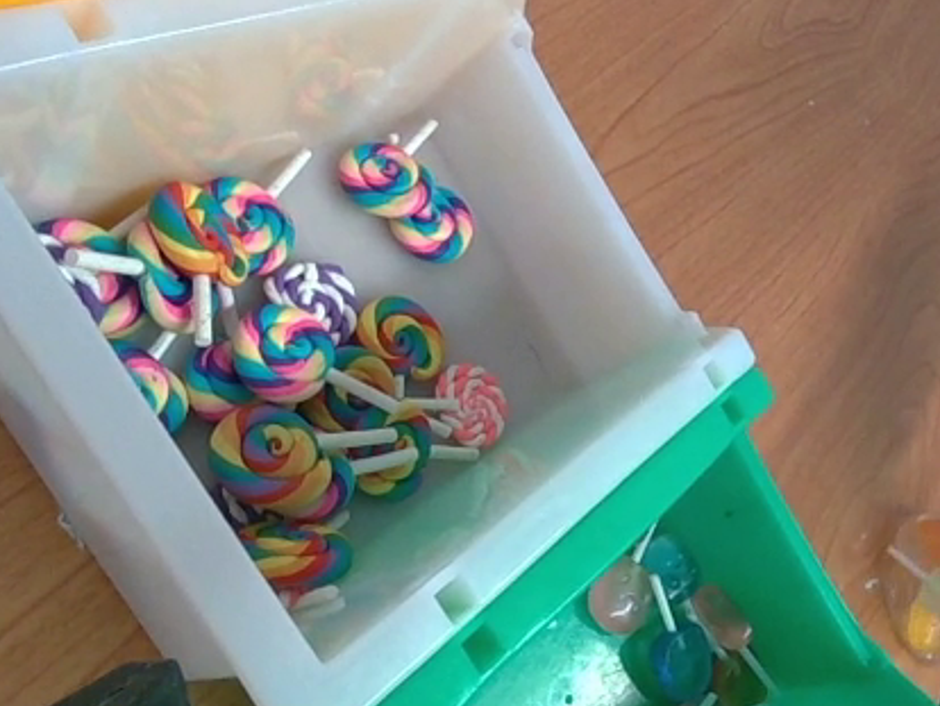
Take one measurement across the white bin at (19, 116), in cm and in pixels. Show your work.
Actual size ≈ 16.3 cm
Opposite edges: (14, 435), (565, 118)
Apparent size = √((565 - 14)² + (435 - 118)²) = 636 px
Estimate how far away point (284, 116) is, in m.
0.212
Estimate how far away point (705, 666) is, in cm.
27.6
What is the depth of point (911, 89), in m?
0.506
